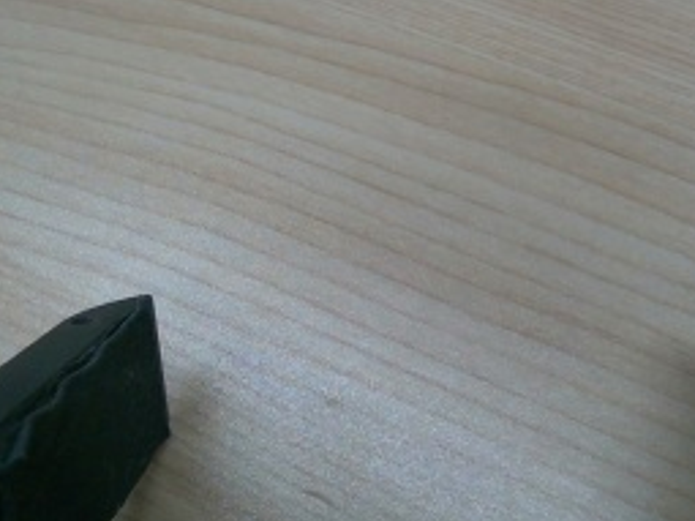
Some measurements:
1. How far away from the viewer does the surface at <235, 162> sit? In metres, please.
About 0.123 metres.
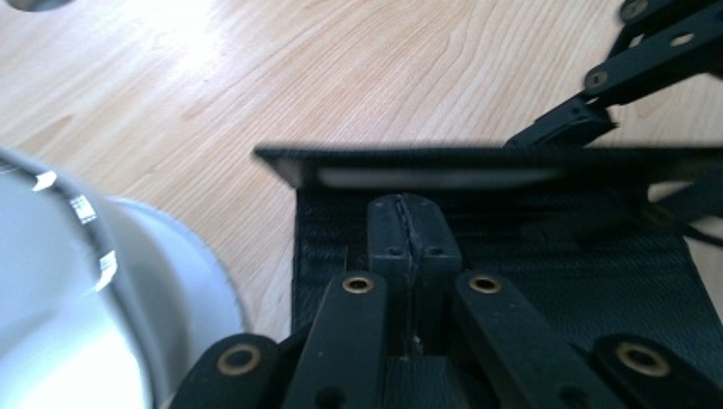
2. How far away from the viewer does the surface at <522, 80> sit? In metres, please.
About 0.235 metres.
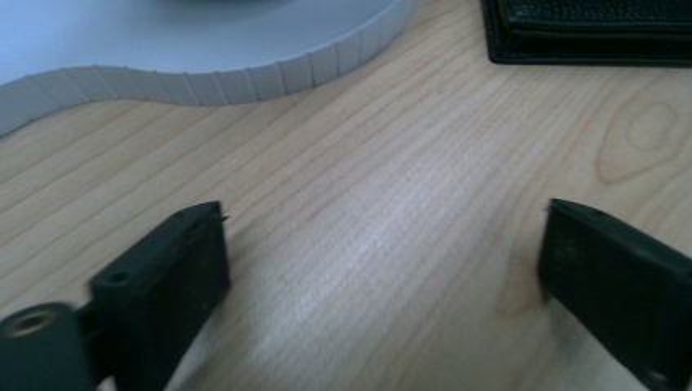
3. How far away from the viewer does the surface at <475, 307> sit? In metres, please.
About 0.094 metres.
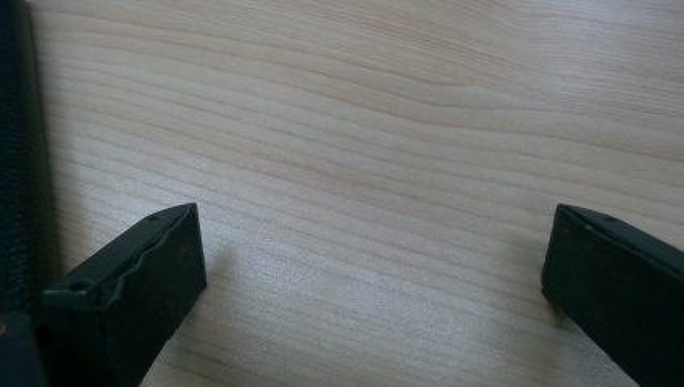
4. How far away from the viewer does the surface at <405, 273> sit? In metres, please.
About 0.096 metres.
